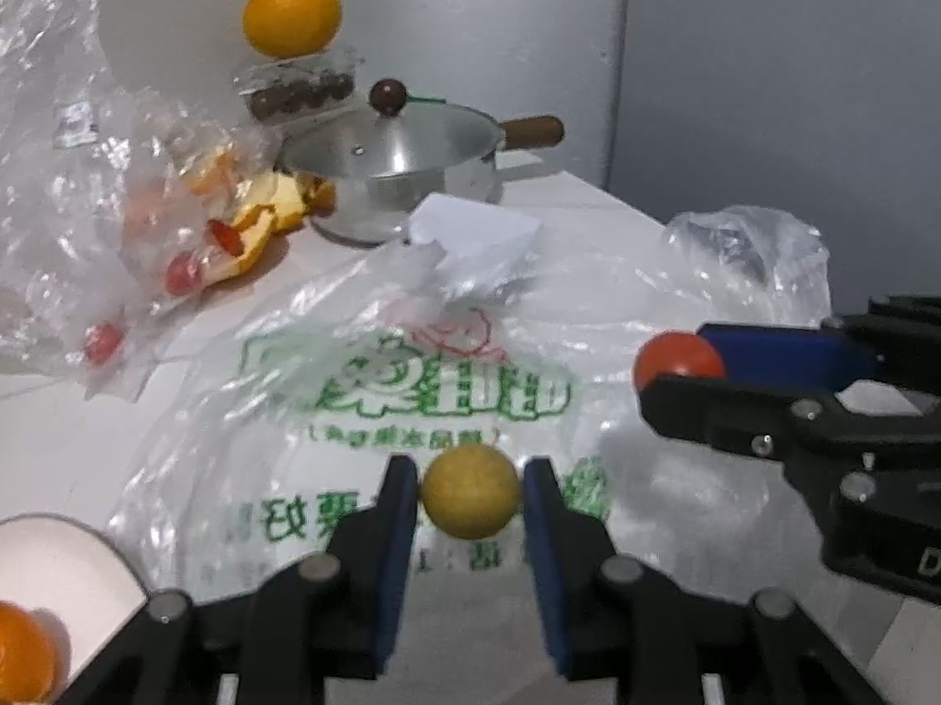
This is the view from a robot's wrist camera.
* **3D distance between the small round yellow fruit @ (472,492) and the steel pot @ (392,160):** 29 cm
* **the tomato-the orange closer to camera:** the tomato
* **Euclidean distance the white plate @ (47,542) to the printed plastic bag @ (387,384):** 19 cm
